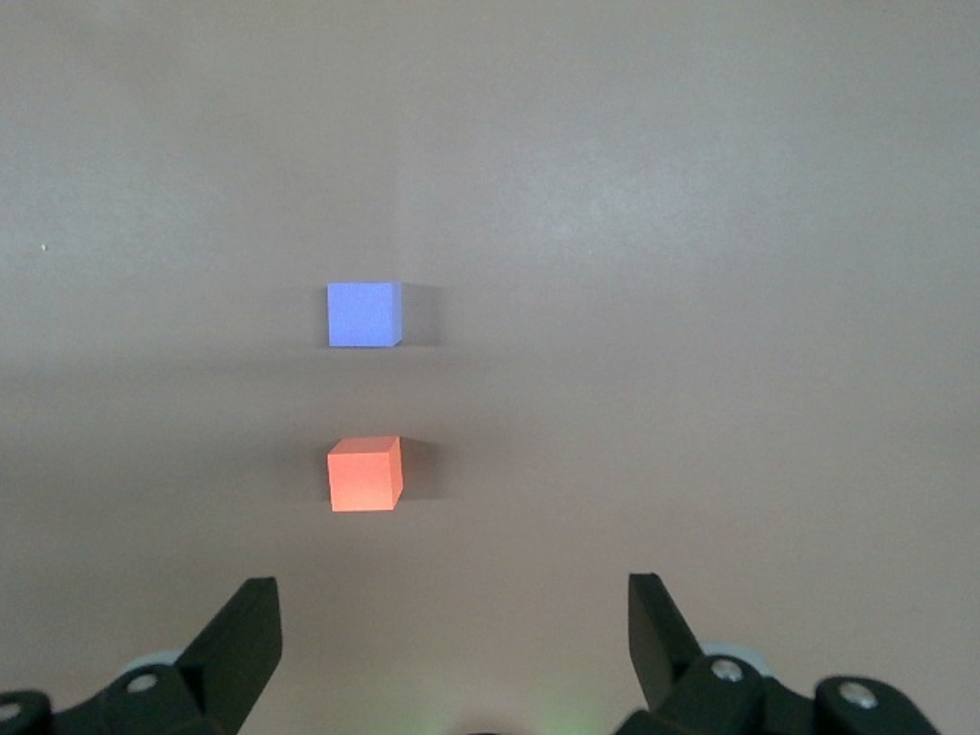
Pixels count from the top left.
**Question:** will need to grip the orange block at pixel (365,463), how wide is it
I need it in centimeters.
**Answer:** 7.3 centimeters.

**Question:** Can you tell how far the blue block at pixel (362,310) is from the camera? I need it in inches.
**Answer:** 21.7 inches.

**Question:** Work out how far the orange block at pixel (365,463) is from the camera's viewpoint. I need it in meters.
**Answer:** 0.585 meters.

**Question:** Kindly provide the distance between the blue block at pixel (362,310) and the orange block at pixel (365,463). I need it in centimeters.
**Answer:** 15.1 centimeters.

